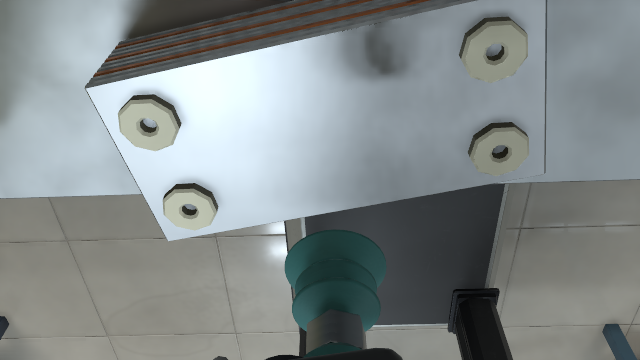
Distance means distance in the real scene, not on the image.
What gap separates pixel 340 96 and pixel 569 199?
1.348 m

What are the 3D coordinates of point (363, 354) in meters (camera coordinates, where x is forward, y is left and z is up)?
(0.064, -0.005, -0.020)

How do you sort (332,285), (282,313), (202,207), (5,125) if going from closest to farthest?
(332,285), (202,207), (5,125), (282,313)

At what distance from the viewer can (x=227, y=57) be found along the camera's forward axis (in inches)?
6.88

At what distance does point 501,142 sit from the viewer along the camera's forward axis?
18.8 centimetres

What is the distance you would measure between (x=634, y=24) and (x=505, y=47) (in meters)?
0.077

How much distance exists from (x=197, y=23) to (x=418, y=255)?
998 mm

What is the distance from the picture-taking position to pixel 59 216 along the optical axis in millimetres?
1419

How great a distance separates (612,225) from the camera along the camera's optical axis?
1.429 metres

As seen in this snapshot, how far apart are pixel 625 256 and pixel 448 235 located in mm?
693

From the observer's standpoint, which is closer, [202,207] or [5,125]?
[202,207]

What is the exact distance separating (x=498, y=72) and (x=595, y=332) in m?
1.780

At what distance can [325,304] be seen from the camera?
0.118 metres

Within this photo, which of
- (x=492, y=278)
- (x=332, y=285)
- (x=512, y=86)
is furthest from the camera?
(x=492, y=278)

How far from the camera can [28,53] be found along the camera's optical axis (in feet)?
0.710

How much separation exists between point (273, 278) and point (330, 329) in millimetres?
1467

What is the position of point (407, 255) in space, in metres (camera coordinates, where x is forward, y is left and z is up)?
(1.148, -0.184, -0.159)

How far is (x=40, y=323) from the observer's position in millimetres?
1673

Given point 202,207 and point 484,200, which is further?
point 484,200

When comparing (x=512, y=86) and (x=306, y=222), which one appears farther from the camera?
(x=306, y=222)

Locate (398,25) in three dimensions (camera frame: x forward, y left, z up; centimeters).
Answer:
(16.8, -2.4, 4.8)

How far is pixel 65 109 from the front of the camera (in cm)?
23.1

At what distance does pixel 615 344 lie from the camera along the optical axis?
1.598 m
